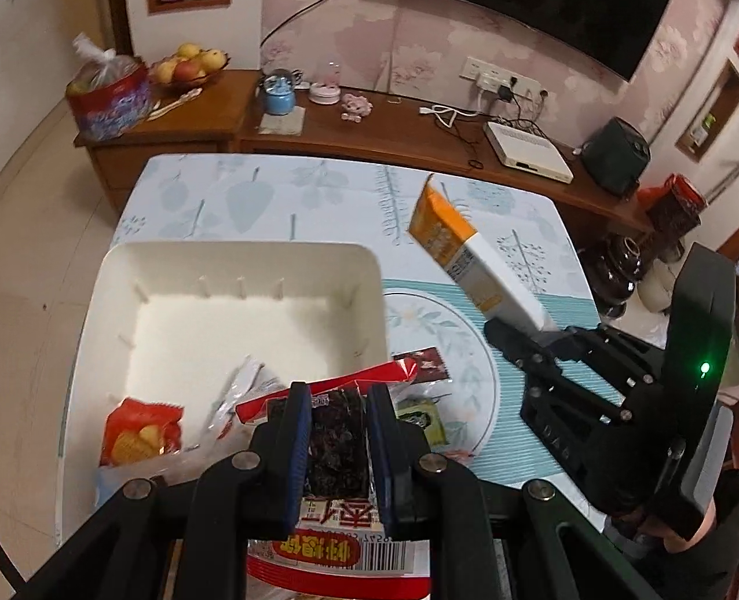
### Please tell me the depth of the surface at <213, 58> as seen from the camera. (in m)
Approx. 0.785 m.

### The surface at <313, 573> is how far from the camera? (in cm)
Approx. 8.5 cm.

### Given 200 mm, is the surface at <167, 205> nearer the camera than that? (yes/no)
No.

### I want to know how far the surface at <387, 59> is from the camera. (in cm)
Approx. 106.7 cm.

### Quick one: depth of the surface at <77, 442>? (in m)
Approx. 0.183 m.

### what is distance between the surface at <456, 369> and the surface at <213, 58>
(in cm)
Approx. 102.6 cm.

